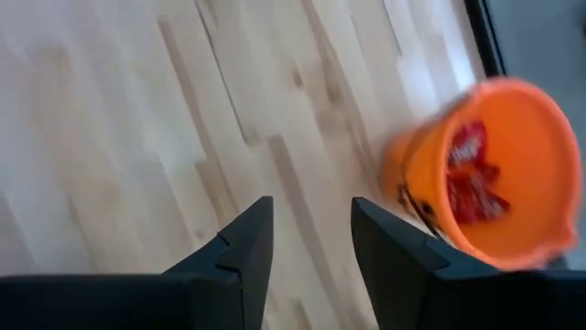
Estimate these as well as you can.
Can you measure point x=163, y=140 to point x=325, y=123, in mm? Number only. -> 180
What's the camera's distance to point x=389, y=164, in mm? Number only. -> 345
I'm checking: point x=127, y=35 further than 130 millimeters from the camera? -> yes
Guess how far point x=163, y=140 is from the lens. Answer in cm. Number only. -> 30.5
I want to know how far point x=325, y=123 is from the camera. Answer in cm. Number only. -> 35.5
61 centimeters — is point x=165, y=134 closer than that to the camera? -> yes
